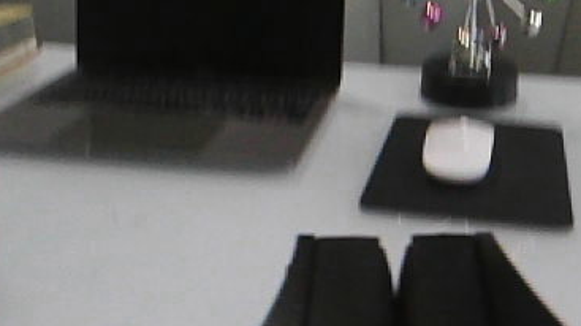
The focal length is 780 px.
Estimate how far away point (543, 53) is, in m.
1.037
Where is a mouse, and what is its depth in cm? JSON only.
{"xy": [459, 141], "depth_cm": 65.8}
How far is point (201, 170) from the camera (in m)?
0.646
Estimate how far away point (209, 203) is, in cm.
59.3
